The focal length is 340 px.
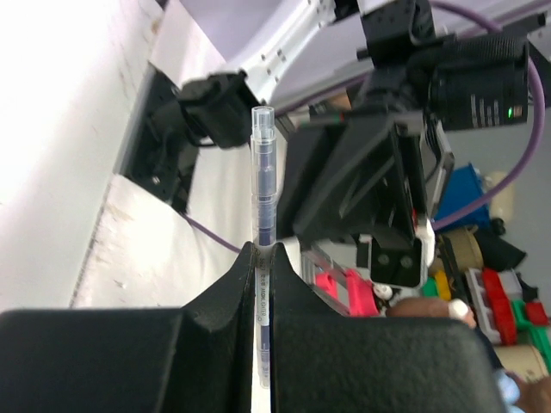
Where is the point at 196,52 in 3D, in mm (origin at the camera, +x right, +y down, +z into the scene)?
(-154, -287, 610)

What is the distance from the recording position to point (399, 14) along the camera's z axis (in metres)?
0.269

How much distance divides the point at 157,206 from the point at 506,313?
7.784 feet

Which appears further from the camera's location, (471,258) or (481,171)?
(481,171)

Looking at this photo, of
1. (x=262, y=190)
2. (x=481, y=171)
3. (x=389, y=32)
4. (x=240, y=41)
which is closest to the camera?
(x=262, y=190)

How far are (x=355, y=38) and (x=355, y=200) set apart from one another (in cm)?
60.7

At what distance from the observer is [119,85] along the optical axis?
16.90 inches

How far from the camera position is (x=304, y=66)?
0.720 m

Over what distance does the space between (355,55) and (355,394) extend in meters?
0.757

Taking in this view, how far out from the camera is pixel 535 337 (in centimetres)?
204.8

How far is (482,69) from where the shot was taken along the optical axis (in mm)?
215

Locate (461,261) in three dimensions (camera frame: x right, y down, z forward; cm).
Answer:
(127.2, 36.6, 234.1)

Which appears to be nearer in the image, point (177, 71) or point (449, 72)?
point (449, 72)

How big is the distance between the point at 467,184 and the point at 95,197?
261.2 centimetres

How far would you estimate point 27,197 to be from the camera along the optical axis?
11.61 inches

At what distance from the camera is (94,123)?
0.380 meters

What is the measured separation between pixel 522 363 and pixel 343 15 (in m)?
2.303

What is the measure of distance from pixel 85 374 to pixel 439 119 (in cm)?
26.4

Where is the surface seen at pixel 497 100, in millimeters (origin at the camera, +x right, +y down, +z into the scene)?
(140, -71, 215)

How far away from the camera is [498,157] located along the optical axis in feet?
8.686

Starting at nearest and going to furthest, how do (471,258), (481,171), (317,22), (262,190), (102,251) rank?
(262,190)
(102,251)
(317,22)
(471,258)
(481,171)

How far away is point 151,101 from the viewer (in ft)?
1.532

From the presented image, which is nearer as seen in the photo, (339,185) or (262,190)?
(262,190)
